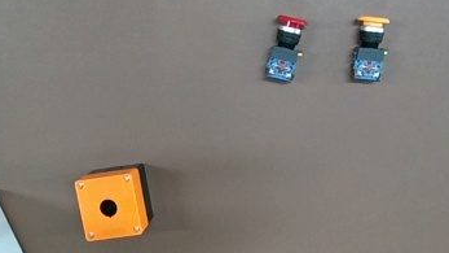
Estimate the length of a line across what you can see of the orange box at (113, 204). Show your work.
Real span ≈ 8.4 cm
Opposite edges: (108, 169), (119, 237)
Span in the image = √((119 - 108)² + (237 - 169)²) = 69 px
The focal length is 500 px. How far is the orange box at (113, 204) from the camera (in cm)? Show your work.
Distance from the camera = focal length · real span / span in the image = 500 · 8.4 / 69 = 60.9 cm
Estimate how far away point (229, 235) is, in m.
0.674
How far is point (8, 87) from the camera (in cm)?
65.4
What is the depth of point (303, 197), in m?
0.663
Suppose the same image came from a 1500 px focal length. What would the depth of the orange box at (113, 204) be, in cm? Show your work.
Distance from the camera = focal length · real span / span in the image = 1500 · 8.4 / 69 = 182.6 cm
